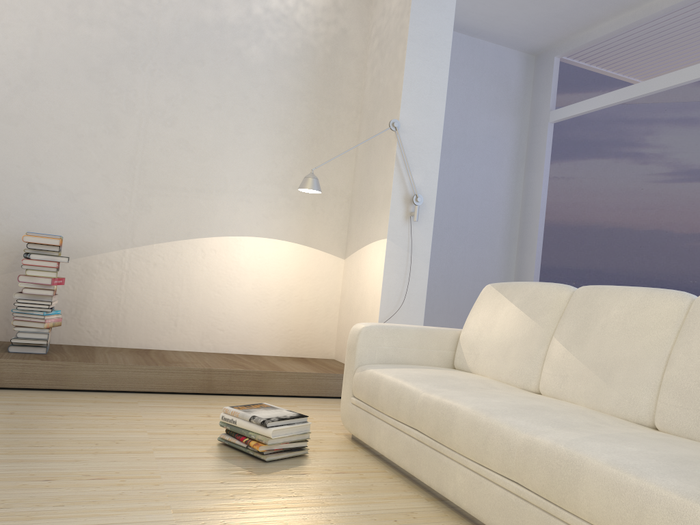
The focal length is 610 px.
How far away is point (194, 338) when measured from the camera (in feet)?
14.1

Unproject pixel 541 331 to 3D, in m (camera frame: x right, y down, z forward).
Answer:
(0.84, 0.30, 2.67)

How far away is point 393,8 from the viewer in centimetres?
443

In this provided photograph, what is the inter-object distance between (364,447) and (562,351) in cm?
101

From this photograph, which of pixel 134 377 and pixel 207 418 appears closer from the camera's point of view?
pixel 207 418

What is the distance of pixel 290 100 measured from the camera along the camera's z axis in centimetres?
457

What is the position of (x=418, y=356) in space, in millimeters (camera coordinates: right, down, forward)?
(354, 484, 3123)

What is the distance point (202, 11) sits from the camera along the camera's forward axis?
14.1 ft

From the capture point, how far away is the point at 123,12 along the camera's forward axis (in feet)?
13.5

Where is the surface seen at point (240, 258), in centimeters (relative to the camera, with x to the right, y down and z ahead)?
(-80, -3, 443)

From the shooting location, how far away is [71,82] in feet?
13.1

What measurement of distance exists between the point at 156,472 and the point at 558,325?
1723 millimetres

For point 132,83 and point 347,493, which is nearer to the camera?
point 347,493

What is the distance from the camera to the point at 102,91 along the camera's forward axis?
4.06 m

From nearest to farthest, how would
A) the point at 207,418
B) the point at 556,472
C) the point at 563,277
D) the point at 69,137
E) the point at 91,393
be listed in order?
1. the point at 556,472
2. the point at 207,418
3. the point at 91,393
4. the point at 69,137
5. the point at 563,277

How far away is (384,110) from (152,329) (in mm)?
2257

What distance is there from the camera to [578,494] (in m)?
1.57

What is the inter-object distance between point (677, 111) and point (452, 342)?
25.7 feet

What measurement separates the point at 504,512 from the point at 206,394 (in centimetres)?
225

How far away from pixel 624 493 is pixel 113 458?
1780 millimetres

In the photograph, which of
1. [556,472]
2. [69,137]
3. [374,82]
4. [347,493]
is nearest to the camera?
[556,472]

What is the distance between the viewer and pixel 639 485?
56.2 inches
